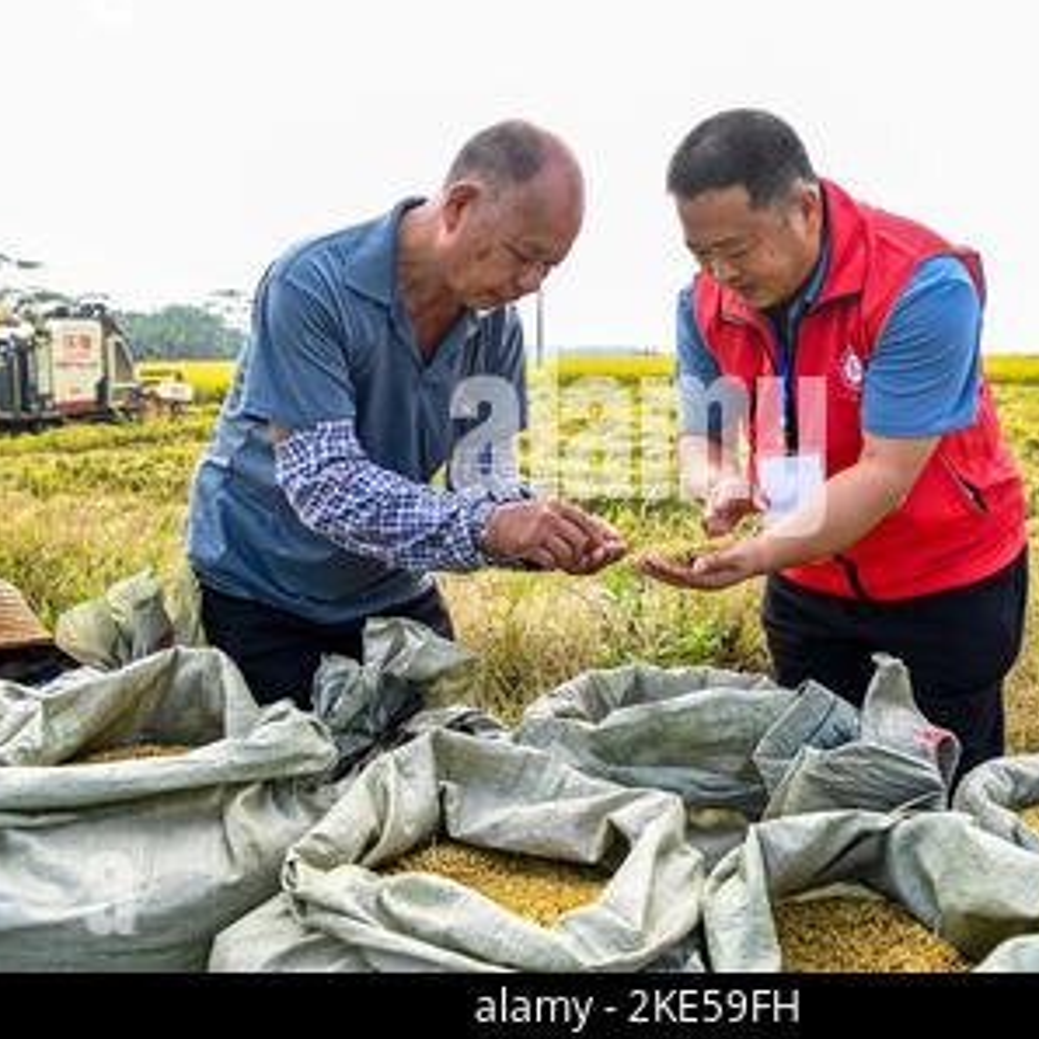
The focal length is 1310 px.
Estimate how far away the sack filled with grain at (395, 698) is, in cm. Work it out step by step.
Edges: (312, 713), (479, 659)
Actual span ≈ 29.5 cm
Apparent span = √((479 - 312)² + (713 - 659)²) = 176 px
Depth = focal length · actual span / apparent span = 1310 · 29.5 / 176 = 219.6 cm
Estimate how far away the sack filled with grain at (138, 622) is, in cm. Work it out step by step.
Edges: (53, 639), (200, 600)
Actual span ≈ 29.8 cm
Apparent span = √((200 - 53)² + (639 - 600)²) = 152 px
Depth = focal length · actual span / apparent span = 1310 · 29.8 / 152 = 256.8 cm
